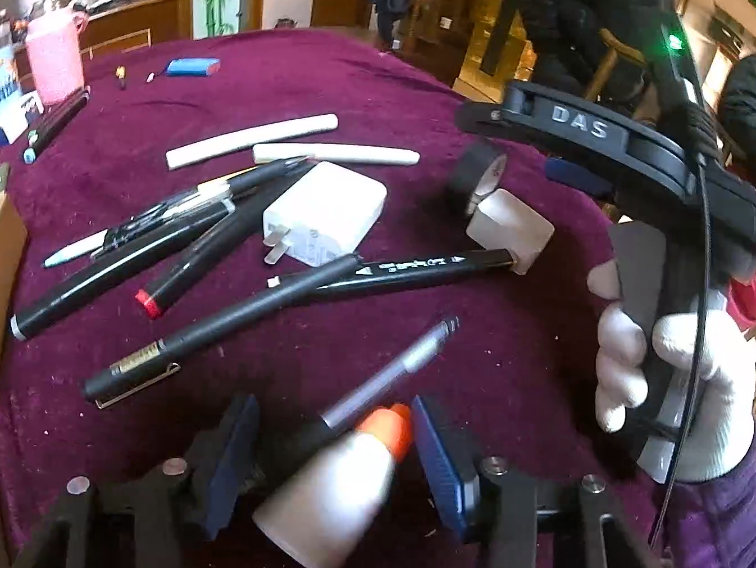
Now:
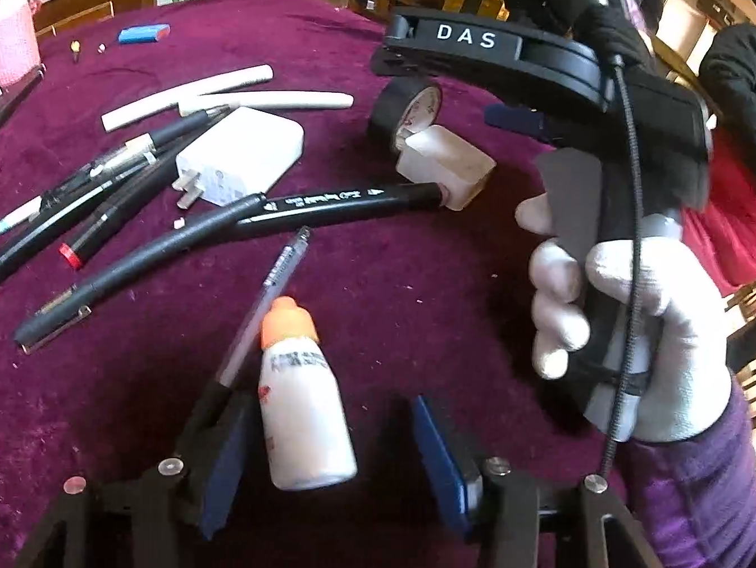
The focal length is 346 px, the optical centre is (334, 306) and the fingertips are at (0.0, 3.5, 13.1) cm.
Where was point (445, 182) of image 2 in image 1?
[515, 249]
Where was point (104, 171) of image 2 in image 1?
[178, 215]
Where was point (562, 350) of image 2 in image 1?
[622, 406]
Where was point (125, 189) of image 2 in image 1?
[207, 237]
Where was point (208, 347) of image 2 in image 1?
[301, 406]
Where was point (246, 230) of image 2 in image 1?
[339, 292]
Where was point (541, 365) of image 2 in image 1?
[605, 420]
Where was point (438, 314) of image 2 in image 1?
[515, 377]
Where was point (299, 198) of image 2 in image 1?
[391, 264]
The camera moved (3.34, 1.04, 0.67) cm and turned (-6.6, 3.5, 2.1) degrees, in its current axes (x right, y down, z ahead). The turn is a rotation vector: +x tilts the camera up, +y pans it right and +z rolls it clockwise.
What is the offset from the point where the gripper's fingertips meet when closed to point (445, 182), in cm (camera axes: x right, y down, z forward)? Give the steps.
Same point in image 1: (515, 249)
Lens distortion: too large to triangulate
Depth ≈ 18.5 cm
Right of the camera ≈ 6.4 cm
Down from the camera ≈ -7.2 cm
From the fingertips = (right, down, depth) − fingertips = (6.4, -7.2, 18.5) − (0.0, 3.5, 13.1) = (6.4, -10.7, 5.4) cm
If I closed now, would that point be between the fingertips? no
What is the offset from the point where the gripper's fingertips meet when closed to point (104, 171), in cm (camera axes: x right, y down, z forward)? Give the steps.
Same point in image 1: (178, 215)
Lens distortion: too large to triangulate
Depth ≈ 15.8 cm
Right of the camera ≈ -13.5 cm
Down from the camera ≈ -7.9 cm
From the fingertips = (right, down, depth) − fingertips = (-13.5, -7.9, 15.8) − (0.0, 3.5, 13.1) = (-13.5, -11.4, 2.7) cm
If I closed now, would that point be between the fingertips? no
